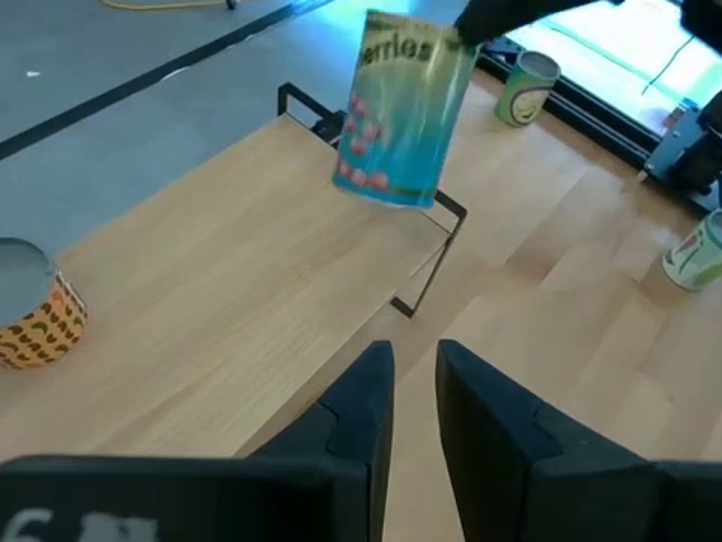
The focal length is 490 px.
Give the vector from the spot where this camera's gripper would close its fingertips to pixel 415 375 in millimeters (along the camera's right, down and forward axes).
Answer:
(45, 87, 389)

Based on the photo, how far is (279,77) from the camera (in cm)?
205.9

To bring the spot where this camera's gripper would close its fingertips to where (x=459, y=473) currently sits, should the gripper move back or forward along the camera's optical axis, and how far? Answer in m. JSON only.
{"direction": "back", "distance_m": 0.025}

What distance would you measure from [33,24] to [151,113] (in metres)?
0.73

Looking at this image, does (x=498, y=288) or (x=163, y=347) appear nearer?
(x=163, y=347)

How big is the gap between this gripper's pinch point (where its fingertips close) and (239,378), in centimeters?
23.9

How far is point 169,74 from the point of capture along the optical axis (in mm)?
1973

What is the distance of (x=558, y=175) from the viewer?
690 millimetres

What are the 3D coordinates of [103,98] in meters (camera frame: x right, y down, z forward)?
(-0.976, -0.651, 1.843)

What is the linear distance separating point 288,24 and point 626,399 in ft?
7.45

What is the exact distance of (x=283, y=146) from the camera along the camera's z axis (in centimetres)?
43.9

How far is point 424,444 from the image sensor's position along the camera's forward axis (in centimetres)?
46.2

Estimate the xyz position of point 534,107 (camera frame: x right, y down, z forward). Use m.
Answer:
(0.256, -0.240, 0.715)

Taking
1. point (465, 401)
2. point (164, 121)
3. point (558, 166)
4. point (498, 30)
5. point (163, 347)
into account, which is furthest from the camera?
point (164, 121)

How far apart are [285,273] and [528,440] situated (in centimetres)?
31.9

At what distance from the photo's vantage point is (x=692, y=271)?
0.59 meters

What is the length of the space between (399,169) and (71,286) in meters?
0.22

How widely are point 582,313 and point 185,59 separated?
1999 millimetres

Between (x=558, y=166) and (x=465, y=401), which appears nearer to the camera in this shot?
(x=465, y=401)

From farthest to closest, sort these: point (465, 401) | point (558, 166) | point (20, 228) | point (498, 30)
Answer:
1. point (20, 228)
2. point (558, 166)
3. point (498, 30)
4. point (465, 401)

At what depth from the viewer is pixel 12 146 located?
5.429 feet

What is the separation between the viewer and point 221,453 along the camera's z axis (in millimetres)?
297

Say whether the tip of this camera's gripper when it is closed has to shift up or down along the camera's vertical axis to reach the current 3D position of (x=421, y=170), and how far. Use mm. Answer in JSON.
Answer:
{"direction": "up", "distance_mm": 78}

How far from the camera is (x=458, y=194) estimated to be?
0.64m

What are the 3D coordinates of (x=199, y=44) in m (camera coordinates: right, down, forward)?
(-0.697, -0.977, 2.104)

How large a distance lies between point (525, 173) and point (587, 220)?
4.13 inches

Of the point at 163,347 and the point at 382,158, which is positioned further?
the point at 163,347
